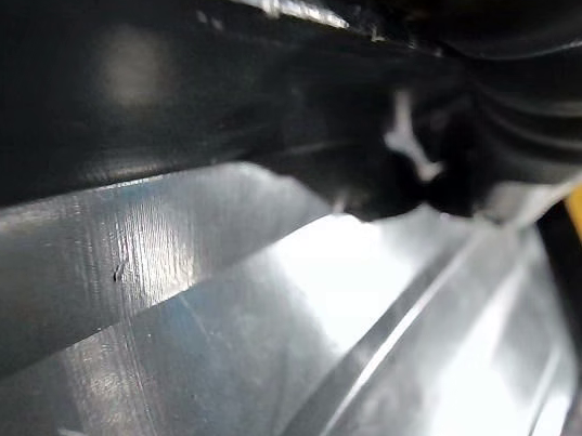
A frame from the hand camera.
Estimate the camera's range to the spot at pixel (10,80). Maybe 4 centimetres.
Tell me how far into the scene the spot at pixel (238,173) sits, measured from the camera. Roughly 9 centimetres from the viewpoint.
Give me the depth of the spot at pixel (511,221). Depth: 11 centimetres.
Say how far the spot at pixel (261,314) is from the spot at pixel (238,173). About 4 centimetres, straight-line.
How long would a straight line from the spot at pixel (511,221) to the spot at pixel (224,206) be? approx 10 centimetres
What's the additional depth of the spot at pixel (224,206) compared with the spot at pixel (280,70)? Approximately 2 centimetres.
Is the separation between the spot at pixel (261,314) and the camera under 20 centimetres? Yes
